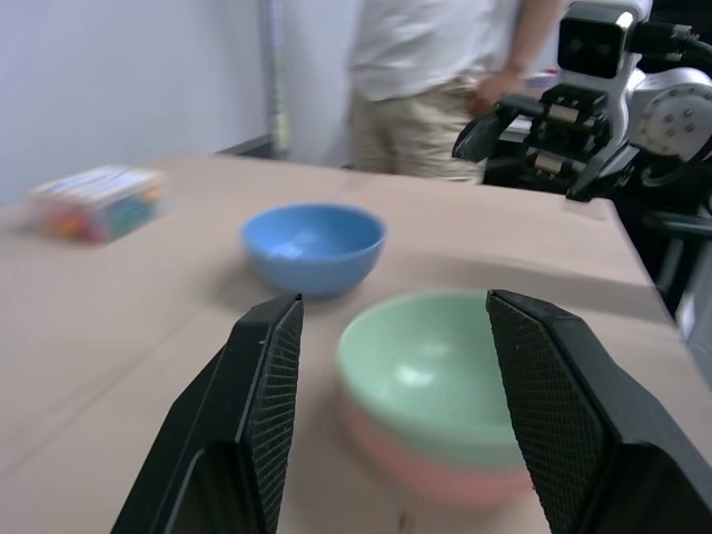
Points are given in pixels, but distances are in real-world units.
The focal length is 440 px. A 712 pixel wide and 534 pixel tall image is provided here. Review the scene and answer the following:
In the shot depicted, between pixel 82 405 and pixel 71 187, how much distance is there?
31.9 cm

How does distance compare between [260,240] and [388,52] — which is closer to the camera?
[260,240]

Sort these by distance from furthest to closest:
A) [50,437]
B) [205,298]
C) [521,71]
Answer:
1. [521,71]
2. [205,298]
3. [50,437]

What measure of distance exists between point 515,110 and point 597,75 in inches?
2.10

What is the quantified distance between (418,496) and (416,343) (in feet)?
0.346

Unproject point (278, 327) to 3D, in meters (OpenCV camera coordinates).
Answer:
(-0.014, 0.010, 0.079)

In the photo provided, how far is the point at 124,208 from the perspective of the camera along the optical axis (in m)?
0.528

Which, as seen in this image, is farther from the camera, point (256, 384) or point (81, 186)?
point (81, 186)

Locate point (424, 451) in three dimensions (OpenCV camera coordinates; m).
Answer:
(0.029, 0.079, 0.191)

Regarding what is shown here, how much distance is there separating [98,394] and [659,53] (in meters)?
0.423

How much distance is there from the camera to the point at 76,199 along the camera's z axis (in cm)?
49.7

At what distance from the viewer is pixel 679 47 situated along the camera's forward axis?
0.270 meters

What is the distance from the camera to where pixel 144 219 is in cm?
55.5

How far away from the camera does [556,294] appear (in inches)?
16.25

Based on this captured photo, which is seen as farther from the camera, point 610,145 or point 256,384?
point 610,145

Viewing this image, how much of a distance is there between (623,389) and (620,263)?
0.484 metres

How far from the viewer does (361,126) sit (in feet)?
3.239

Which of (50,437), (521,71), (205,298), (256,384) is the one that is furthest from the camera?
(521,71)

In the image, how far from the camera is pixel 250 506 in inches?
2.46

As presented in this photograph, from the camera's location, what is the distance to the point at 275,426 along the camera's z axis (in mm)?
71

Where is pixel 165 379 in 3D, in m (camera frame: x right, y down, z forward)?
(-0.133, 0.077, 0.304)

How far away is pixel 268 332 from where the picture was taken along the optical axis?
7.7 cm

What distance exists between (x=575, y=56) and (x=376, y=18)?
75.0 cm
